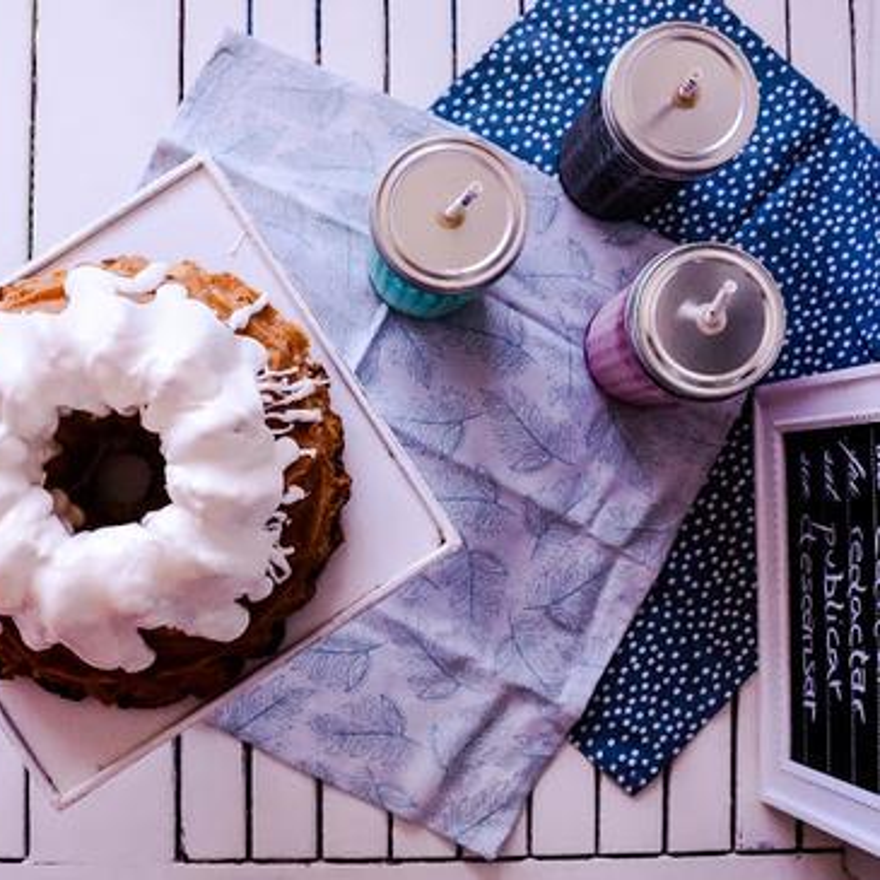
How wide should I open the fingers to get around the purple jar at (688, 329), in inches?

About 3.3in across.

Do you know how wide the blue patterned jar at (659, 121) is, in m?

Around 0.079m, I'd say.

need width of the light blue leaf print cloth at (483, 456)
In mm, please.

Best guess: 347mm.

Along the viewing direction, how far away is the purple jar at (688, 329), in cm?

Close to 112.6cm.

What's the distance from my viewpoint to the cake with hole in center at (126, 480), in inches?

39.1in, roughly.

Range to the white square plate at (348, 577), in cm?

About 102.7cm from the camera.

